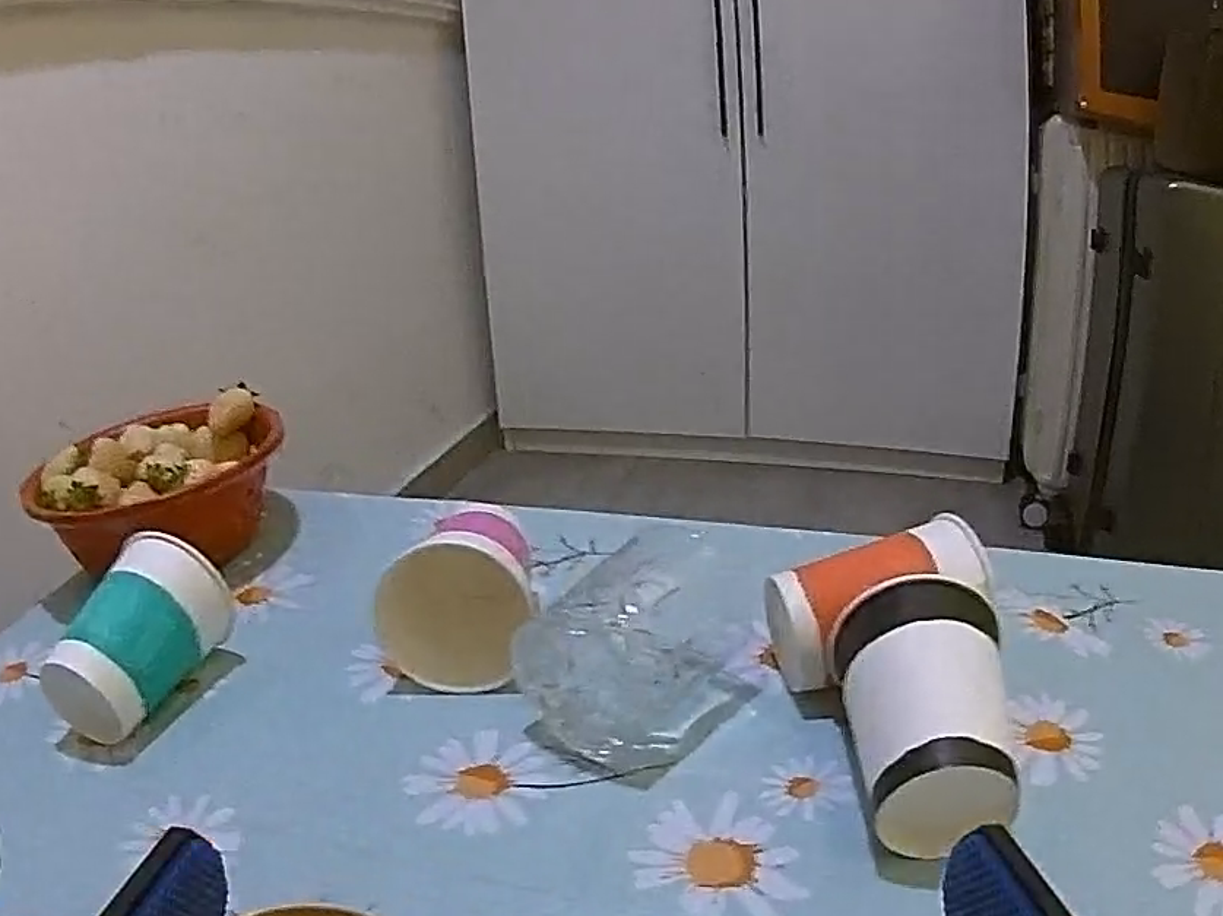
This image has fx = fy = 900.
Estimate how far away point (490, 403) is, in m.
1.839
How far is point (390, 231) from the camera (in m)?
1.395
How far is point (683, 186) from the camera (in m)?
1.480
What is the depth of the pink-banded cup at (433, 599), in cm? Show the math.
Real size ≈ 7.5 cm
Endpoints: (374, 599), (536, 599)
Size in the image = 536 − 374 = 162 px
Distance from the camera = focal length × real size ÷ size in the image = 900 × 7.5 ÷ 162 = 41.7 cm
